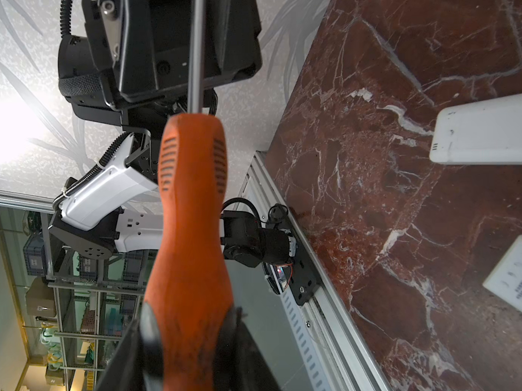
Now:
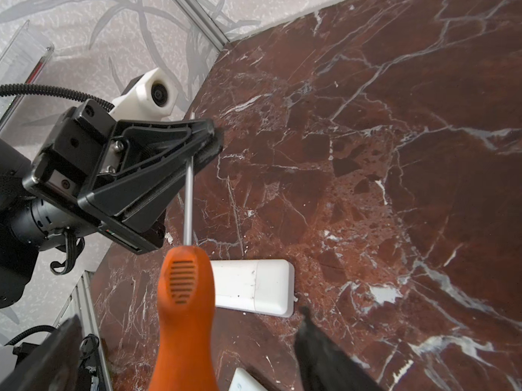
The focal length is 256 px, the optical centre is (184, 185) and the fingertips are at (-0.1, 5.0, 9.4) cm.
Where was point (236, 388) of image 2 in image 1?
[521, 257]
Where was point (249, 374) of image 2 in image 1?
out of view
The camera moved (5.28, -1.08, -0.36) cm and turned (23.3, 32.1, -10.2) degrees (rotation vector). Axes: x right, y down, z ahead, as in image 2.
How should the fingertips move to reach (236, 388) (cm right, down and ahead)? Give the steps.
Match in image 1: (521, 257)
Lens distortion: small
Corrected for the turn = (521, 257) rotated by (-23.3, -32.1, 10.2) degrees = (291, 372)
Shift in x = 291 - 236 = 55 px
Pixels from centre = 291 - 184 = 107 px
Depth = (focal length * move right - pixels from centre * move ahead) / shift = (256 * 5.28 - 107 * (-0.36)) / 55 = (1351.68 - (-38.52)) / 55 = 1390.2 / 55 = 25.3 cm
Right of the camera ~ 5.2 cm
Down from the camera ~ 18.9 cm
Offset = (right, down, depth) - fingertips = (5.2, 18.9, 25.3) - (-0.1, 5.0, 9.4) = (5.3, 13.9, 15.9) cm
Between the fingers? no
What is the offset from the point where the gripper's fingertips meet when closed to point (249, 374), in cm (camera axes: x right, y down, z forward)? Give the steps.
Match in image 1: out of view, so can't triangulate
Depth ~ 26.2 cm
Right of the camera ~ 6.7 cm
Down from the camera ~ 18.2 cm
Offset = (right, down, depth) - fingertips = (6.7, 18.2, 26.2) - (-0.1, 5.0, 9.4) = (6.8, 13.2, 16.8) cm
Between the fingers? no
